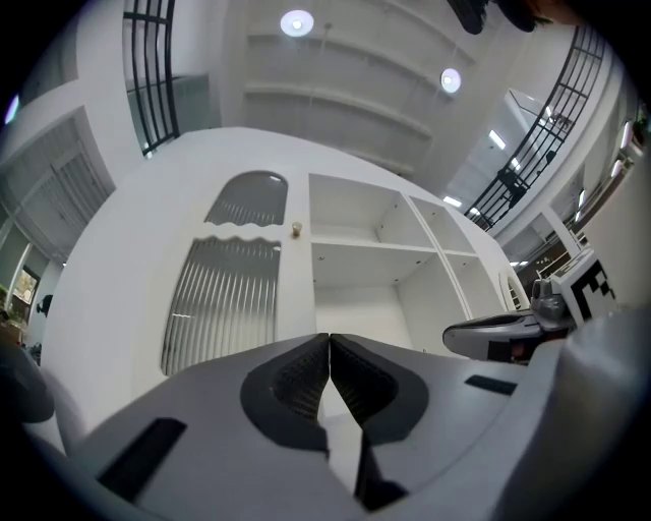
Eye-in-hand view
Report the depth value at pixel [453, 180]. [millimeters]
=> Estimated at 3737 mm.
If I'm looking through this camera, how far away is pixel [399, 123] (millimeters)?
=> Close to 3160 mm.
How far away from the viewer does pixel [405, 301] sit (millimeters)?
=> It's roughly 536 mm from the lens.
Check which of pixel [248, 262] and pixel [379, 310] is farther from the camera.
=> Pixel [379, 310] lies farther out.
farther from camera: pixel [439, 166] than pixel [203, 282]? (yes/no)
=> Yes
